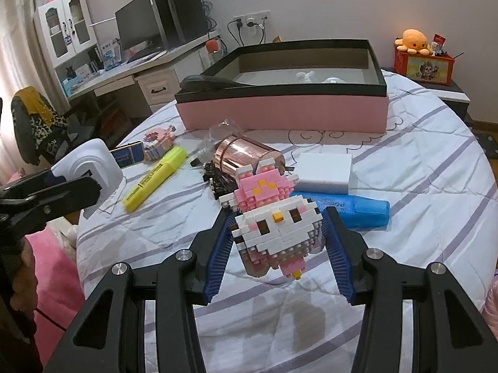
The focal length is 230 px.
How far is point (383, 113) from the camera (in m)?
0.223
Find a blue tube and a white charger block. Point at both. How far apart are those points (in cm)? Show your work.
Blue tube: at (360, 212), depth ≈ 15.2 cm
White charger block: at (325, 173), depth ≈ 18.0 cm
Offset in the image plane ≈ 3.4 cm
Depth offset = 18.0 - 15.2 = 2.8 cm
Total distance = √(offset in the image plane² + depth offset²) = √(3.4² + 2.8²) = 4.4 cm
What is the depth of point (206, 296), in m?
0.062
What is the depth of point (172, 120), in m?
0.351
